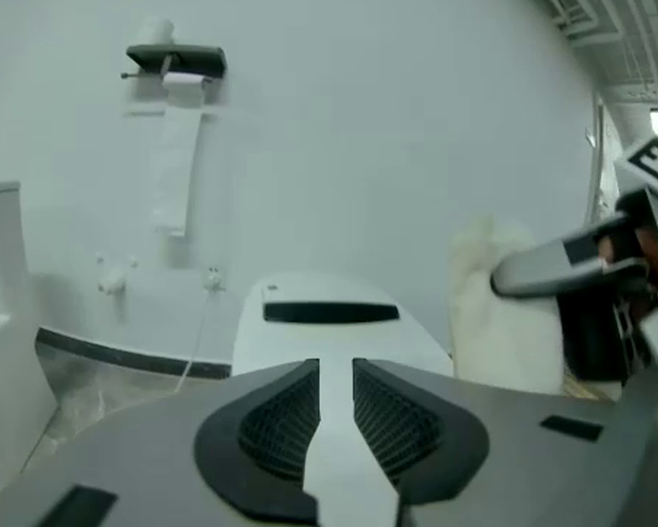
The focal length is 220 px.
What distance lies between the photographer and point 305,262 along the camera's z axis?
70.7 cm

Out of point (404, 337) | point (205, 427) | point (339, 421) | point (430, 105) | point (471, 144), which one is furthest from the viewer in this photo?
point (471, 144)

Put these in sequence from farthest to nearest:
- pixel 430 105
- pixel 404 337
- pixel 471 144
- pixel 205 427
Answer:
pixel 471 144 > pixel 430 105 > pixel 404 337 > pixel 205 427

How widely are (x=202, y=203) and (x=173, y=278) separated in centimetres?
26.0

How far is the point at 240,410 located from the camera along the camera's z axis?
0.063 metres

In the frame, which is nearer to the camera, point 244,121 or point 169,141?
point 169,141

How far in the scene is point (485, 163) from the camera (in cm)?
76.5

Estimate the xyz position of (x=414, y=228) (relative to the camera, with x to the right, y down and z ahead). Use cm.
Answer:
(31.6, -12.8, 76.8)

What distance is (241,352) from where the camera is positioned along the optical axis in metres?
0.308

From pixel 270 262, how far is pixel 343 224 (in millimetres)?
263

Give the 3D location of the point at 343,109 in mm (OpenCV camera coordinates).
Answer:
(44, -477, 590)

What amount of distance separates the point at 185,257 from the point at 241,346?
1.494 feet

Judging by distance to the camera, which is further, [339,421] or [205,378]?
[205,378]

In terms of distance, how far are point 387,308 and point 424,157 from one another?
57.0 cm

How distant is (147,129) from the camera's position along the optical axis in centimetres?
47.1

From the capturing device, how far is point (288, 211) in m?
0.647

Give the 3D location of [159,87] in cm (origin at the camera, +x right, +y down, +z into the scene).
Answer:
(-50.4, -51.4, 43.7)

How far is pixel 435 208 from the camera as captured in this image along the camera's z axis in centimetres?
76.5

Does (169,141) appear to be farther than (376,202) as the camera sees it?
No

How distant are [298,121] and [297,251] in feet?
1.320

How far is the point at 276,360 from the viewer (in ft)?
1.016

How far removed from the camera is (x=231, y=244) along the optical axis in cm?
63.7

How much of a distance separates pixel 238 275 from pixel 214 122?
1.536 ft
